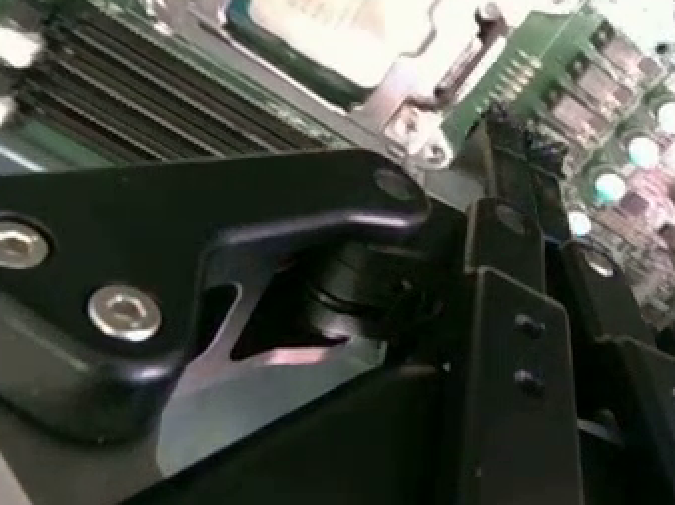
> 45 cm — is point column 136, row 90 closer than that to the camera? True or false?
true
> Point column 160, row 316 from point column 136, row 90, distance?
158 mm
